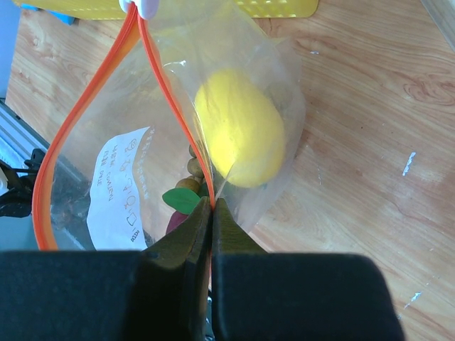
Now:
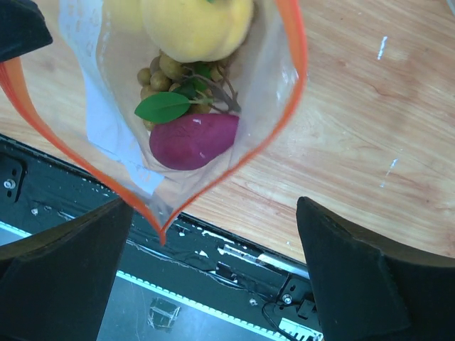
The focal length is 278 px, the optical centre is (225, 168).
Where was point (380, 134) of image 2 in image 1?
[399, 258]
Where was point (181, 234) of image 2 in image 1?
hidden
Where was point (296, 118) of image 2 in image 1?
[303, 218]
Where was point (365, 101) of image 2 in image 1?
[383, 217]
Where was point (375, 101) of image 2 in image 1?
[395, 221]
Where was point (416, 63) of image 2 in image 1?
out of view
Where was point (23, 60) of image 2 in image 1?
[103, 127]
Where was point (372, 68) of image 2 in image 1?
[394, 184]
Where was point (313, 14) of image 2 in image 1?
[330, 119]
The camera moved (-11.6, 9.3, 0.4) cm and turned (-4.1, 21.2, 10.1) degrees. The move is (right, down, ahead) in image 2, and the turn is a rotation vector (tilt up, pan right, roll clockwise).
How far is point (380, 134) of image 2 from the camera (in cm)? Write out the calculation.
Same point in image 1: (399, 258)
Lens distortion: small
With the camera's turn undone = (399, 258) rotated by (4.1, -21.2, -10.1) degrees = (286, 207)
Disparity in x = 286 - 380 = -94 px
Pixels from centre = 286 - 225 = 61 px
Depth = (focal length * move right - pixels from centre * move ahead) / disparity = (278 * (-11.6) - 61 * 0.4) / (-94) = (-3224.8 - 24.4) / (-94) = -3249.2 / (-94) = 34.6 cm
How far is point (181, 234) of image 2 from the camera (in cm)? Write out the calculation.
Same point in image 1: hidden, so can't triangulate
Depth by eye ~ 39.9 cm
